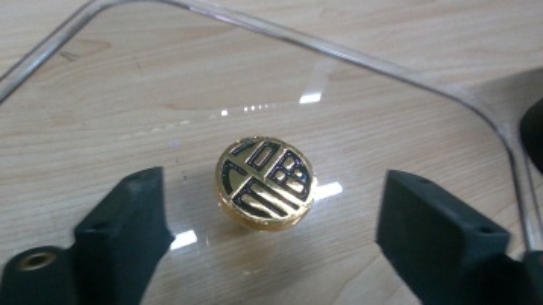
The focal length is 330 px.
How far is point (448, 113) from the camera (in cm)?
18.7
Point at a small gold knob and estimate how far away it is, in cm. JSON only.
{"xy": [266, 181], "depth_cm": 10.4}
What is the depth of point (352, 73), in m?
0.193
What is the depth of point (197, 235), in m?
0.127
